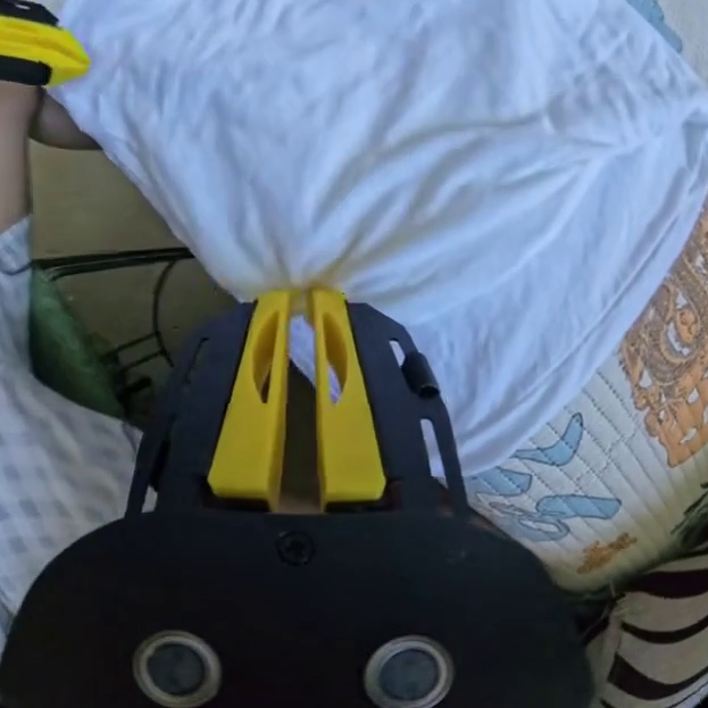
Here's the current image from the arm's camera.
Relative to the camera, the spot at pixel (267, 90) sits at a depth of 11.5 centimeters.
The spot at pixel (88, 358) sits 19.8 centimeters from the camera.
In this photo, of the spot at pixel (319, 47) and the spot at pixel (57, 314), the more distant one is the spot at pixel (57, 314).
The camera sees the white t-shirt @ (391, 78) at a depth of 11.5 centimeters.
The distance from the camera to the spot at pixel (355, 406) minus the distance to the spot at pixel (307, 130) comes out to -4.3 centimeters.
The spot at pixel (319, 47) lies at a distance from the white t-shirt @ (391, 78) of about 4.0 centimeters.
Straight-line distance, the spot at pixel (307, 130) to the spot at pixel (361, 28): 6.4 centimeters.
